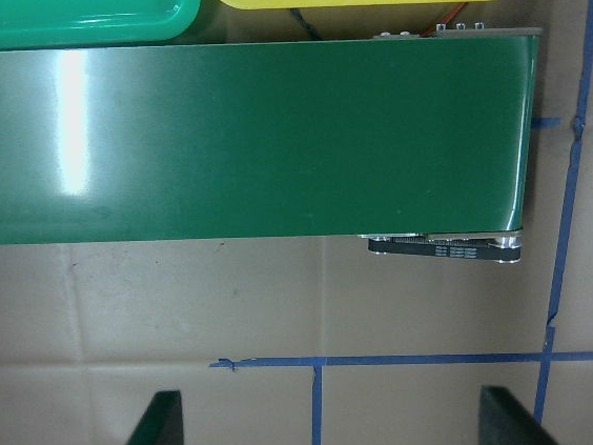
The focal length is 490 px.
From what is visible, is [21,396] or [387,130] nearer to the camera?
[387,130]

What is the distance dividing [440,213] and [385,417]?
259 mm

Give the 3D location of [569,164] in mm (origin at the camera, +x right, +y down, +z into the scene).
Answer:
(256, -54, 454)

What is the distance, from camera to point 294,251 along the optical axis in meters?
0.475

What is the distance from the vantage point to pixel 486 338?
503 millimetres

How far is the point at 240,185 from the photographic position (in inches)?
15.04

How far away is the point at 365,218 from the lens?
390 mm

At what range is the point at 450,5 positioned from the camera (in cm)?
41.5

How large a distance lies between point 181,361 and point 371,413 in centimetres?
21.2

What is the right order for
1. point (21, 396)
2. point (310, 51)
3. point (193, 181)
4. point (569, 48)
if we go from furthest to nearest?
point (21, 396), point (569, 48), point (193, 181), point (310, 51)

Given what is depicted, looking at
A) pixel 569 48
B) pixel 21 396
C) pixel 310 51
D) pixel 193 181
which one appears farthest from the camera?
pixel 21 396

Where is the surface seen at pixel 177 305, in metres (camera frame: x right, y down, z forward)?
(-0.120, 0.084, 0.490)

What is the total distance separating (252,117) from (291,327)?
0.752 ft

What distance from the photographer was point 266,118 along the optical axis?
0.368 metres

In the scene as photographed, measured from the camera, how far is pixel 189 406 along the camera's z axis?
1.715ft

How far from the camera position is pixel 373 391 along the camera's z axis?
51.9 centimetres

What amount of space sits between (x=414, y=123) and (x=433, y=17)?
11.6 cm

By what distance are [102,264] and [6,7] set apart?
240 mm

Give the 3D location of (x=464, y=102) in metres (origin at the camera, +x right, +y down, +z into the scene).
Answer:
(0.127, -0.091, 0.366)

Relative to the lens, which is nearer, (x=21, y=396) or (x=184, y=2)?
(x=184, y=2)

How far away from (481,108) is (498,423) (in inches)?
11.29

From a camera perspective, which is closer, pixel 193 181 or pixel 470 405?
pixel 193 181

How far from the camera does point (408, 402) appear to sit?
52.3cm
